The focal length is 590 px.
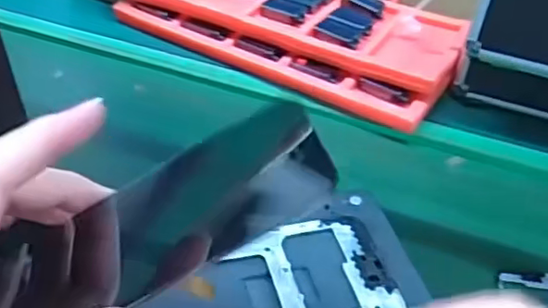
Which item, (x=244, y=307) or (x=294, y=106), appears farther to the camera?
(x=294, y=106)

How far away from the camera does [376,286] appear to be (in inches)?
11.42

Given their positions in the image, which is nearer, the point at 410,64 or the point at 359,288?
the point at 359,288

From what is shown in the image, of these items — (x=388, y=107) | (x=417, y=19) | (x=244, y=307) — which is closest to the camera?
(x=244, y=307)

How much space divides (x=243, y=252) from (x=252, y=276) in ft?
0.05

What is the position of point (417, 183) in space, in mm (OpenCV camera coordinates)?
(198, 42, 820)

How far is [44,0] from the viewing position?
52.46 inches

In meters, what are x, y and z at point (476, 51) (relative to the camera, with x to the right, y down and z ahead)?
(0.273, -0.136, 0.820)

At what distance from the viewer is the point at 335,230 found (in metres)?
0.32

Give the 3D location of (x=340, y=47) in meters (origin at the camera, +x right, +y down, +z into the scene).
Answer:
(0.101, -0.159, 0.927)

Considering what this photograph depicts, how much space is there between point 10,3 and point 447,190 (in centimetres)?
102.1

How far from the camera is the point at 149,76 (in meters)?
0.96

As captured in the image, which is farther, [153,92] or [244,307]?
[153,92]

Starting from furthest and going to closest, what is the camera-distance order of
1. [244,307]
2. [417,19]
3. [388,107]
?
[417,19], [388,107], [244,307]

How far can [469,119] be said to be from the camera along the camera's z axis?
91.4 centimetres

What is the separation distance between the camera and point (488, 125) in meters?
0.91

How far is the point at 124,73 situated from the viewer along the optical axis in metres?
0.95

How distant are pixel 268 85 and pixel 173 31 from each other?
0.20 metres

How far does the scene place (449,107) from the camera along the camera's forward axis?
0.92 metres

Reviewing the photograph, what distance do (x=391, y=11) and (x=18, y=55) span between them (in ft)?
1.95

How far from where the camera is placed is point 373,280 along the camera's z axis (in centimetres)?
29.3

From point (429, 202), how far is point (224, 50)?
0.41 metres

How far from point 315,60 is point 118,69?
310 millimetres
